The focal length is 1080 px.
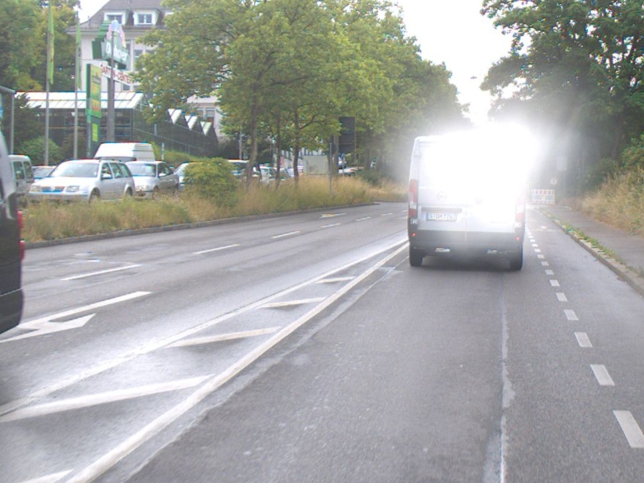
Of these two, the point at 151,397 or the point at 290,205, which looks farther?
the point at 290,205

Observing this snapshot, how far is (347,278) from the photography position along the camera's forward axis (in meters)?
15.8

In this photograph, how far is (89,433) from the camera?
21.6 feet

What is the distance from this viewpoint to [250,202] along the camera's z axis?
39652 mm

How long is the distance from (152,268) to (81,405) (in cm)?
1041

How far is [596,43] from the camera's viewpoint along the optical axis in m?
56.4

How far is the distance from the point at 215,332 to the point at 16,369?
2356 mm

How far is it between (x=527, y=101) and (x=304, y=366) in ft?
173

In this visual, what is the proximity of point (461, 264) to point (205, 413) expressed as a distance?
12430mm

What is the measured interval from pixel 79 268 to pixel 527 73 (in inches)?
1892

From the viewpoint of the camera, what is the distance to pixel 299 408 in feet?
23.1

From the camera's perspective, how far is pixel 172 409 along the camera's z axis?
7.11 metres

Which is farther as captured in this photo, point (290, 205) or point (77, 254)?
point (290, 205)

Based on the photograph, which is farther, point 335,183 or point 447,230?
point 335,183

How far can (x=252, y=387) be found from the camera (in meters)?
7.85

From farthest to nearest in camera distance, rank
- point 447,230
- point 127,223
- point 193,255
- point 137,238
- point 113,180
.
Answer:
point 113,180
point 127,223
point 137,238
point 193,255
point 447,230

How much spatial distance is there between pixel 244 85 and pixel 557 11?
20.9 m

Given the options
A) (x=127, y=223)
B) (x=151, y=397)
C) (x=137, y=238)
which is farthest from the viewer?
(x=127, y=223)

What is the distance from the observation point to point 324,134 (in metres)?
50.7

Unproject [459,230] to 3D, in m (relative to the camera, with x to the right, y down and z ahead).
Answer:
(2.28, -0.17, 17.84)

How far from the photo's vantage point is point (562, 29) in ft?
185

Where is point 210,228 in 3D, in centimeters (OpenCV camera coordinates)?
(-303, -34, 2989)

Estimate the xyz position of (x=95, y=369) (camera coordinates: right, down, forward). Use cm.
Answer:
(-169, 91, 837)
